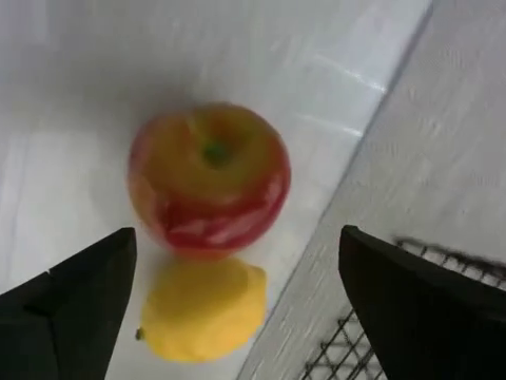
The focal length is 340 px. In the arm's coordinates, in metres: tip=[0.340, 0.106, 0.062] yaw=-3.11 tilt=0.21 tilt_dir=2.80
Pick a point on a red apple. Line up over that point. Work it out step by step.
Red apple: pixel (209, 178)
Going straight down, the gripper lands at: (235, 227)
Offset right in the picture ~ -0.008 m
Offset up in the picture ~ 0.015 m
Picture right, in the arm's axes = (cos(yaw), sin(yaw)) = (cos(-3.11), sin(-3.11)) = (-1.000, -0.032)
Picture up, in the arm's axes = (-sin(yaw), cos(yaw)) = (0.032, -1.000)
Move = offset right * picture right + offset up * picture up = -0.008 * (-1.000, -0.032) + 0.015 * (0.032, -1.000) = (0.008, -0.015) m
Target = tip + move = (0.340, 0.106) + (0.008, -0.015) = (0.348, 0.091) m
Length of the move = sqrt(0.008**2 + (-0.015)**2) = 0.017 m
Lined up already (within 0.02 m)? 0.017 < 0.02, so yes
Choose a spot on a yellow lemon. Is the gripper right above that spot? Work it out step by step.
Yellow lemon: pixel (200, 309)
Going straight down, the gripper lands at: (235, 227)
Offset right in the picture ~ -0.009 m
Offset up in the picture ~ -0.060 m
Picture right, in the arm's axes = (cos(yaw), sin(yaw)) = (cos(-3.11), sin(-3.11)) = (-1.000, -0.032)
Picture up, in the arm's axes = (-sin(yaw), cos(yaw)) = (0.032, -1.000)
Move = offset right * picture right + offset up * picture up = -0.009 * (-1.000, -0.032) + (-0.060) * (0.032, -1.000) = (0.007, 0.060) m
Target = tip + move = (0.340, 0.106) + (0.007, 0.060) = (0.347, 0.166) m
Length of the move = sqrt(0.007**2 + 0.060**2) = 0.060 m
Lined up (within 0.02 m)? 0.060 >= 0.02, so no
